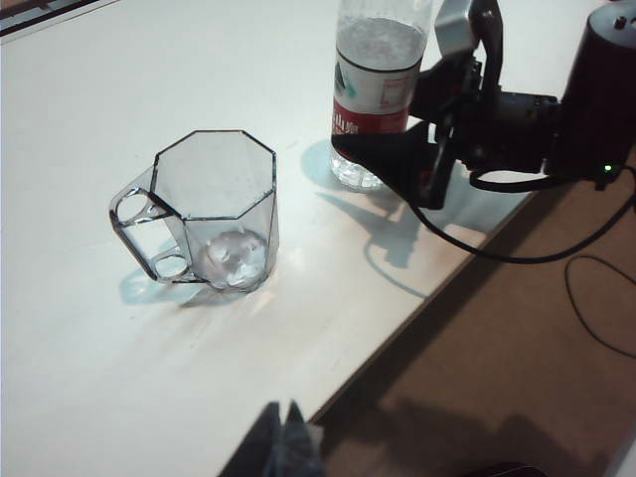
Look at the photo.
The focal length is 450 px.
- the 3d offset from hand to the bottle at (x=381, y=34) in hand frame
A) left: 4.3 cm; down: 5.3 cm; forward: 27.0 cm
B) right: 4.3 cm; down: 5.3 cm; forward: 27.0 cm
C) left: 4.3 cm; up: 5.3 cm; forward: 27.0 cm
D) right: 4.3 cm; up: 5.3 cm; forward: 27.0 cm
- D
